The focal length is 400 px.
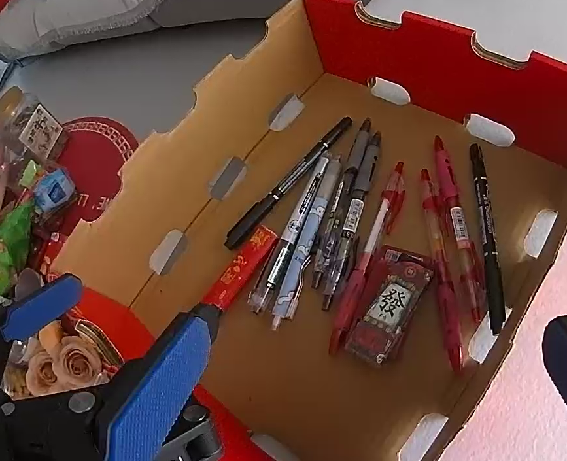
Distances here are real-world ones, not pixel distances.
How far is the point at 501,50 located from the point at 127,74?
1419 millimetres

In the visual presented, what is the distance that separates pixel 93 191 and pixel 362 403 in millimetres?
628

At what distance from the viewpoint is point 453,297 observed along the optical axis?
8.46 inches

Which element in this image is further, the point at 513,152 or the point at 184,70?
the point at 184,70

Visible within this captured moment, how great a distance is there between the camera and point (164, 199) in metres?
0.28

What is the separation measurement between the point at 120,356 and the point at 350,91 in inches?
10.39

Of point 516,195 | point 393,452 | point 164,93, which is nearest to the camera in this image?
point 393,452

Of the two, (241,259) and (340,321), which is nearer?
(340,321)

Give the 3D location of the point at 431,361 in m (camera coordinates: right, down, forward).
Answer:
(0.082, 0.078, 0.213)

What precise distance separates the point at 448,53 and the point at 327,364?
21.1cm

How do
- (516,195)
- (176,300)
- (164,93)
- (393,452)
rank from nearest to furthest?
1. (393,452)
2. (516,195)
3. (176,300)
4. (164,93)

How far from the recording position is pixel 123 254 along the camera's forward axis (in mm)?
276

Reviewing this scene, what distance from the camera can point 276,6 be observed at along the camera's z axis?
1024 mm

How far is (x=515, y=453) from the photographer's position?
174 mm

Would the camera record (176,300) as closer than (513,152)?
No

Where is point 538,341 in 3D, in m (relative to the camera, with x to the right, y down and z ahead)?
(0.146, 0.069, 0.197)

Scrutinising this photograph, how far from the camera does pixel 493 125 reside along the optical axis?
258 millimetres

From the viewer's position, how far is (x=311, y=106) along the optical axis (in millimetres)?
329

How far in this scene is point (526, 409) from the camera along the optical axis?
0.18 metres

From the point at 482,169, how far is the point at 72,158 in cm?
77.9

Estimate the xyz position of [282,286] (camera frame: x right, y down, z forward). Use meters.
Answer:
(-0.001, 0.036, 0.256)

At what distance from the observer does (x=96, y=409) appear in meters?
0.08

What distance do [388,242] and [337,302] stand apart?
0.167 ft
